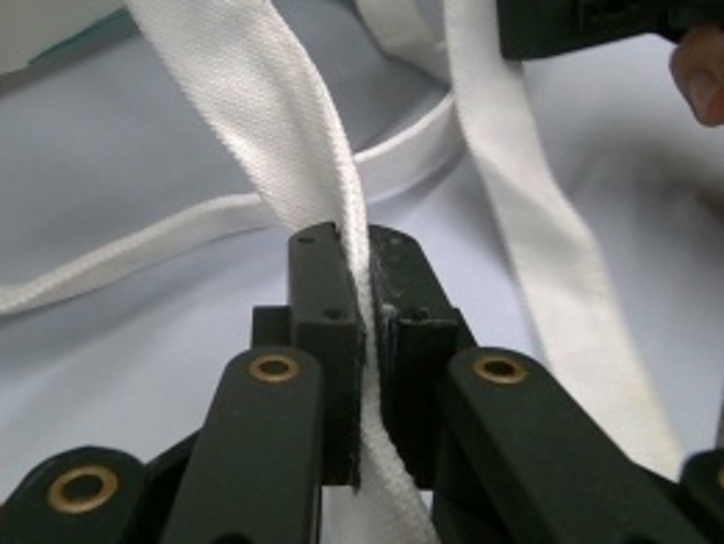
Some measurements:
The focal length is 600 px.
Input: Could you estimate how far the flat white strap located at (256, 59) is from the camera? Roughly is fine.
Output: It's roughly 10 cm from the lens.
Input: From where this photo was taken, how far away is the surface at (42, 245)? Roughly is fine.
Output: Estimated at 14 cm.
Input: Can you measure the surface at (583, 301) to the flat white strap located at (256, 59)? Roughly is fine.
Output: It's about 13 cm.
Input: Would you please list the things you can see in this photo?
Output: White woven strap, black gripper, dark object, fingertip, pale surface
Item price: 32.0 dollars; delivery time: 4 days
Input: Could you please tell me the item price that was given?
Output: 32.0 dollars
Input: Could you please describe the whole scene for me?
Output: A black gripper with brass-coloured rings at its joints is pinching a white woven strap between its jaws. More lengths of white strap lie across a pale bluish-grey surface behind it. Part of a dark object and a fingertip can be seen at the upper right.
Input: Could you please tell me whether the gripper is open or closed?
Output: The gripper is closed, with material pinched between its jaws.
